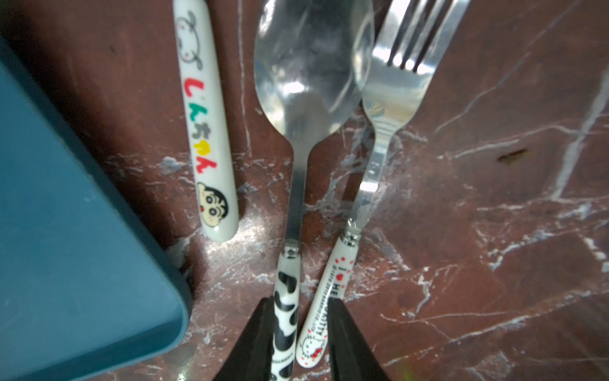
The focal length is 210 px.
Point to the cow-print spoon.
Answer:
[306,82]

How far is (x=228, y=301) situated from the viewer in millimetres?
120

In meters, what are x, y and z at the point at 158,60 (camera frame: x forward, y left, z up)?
(0.078, 0.051, 0.043)

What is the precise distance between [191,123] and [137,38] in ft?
0.112

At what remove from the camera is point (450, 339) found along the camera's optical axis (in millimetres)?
129

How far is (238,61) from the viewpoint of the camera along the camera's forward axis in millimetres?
77

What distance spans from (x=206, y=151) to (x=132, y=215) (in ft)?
0.147

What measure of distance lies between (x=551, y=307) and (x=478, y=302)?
1.60 inches

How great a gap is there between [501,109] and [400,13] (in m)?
0.053

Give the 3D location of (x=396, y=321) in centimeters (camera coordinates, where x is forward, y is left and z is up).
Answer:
(12.4, -5.6, -7.2)

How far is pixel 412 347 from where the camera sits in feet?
0.433

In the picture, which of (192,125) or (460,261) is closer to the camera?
(192,125)

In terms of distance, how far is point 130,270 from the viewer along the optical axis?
0.107 metres

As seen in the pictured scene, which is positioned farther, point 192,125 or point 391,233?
point 391,233

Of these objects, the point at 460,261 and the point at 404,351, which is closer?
the point at 460,261

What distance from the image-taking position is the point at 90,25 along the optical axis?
74 millimetres

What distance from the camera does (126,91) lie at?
8.2 cm

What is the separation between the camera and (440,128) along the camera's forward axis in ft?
0.278

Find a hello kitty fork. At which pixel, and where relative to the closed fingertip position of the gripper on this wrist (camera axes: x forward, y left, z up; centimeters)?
(391,98), offset (-1.8, -3.3, 8.1)
